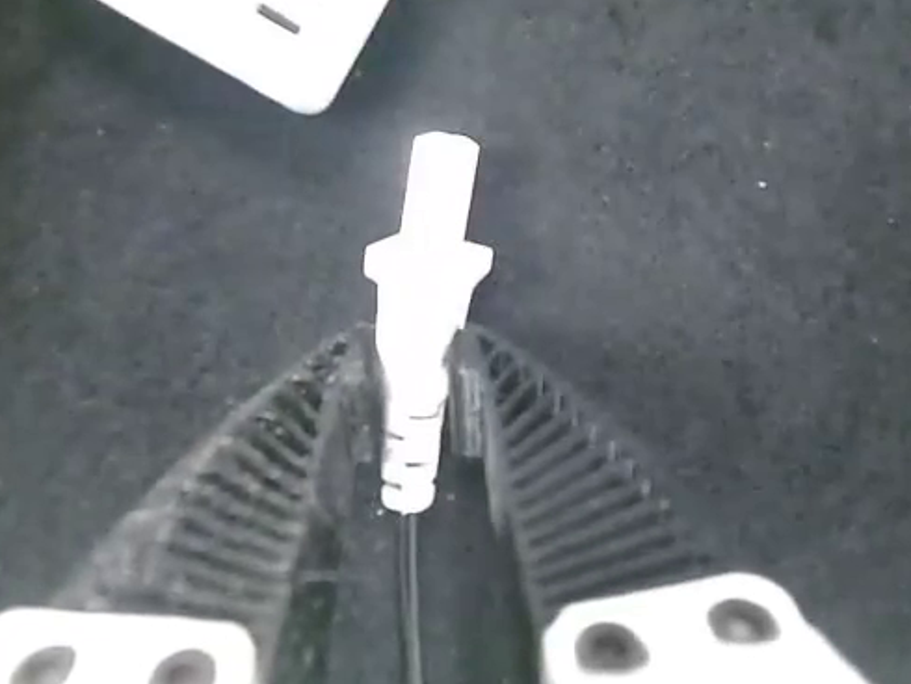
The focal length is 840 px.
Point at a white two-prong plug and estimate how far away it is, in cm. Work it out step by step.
Location: (432, 236)
Opposite edges: (383, 438), (459, 135)
Span in the image = sqrt((459 - 383)^2 + (438 - 135)^2) = 312 px
Real span: about 4.4 cm
Depth = focal length * real span / span in the image = 840 * 4.4 / 312 = 11.8 cm
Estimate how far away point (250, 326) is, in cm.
12.6
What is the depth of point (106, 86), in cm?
12.1
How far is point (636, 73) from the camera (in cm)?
12.6
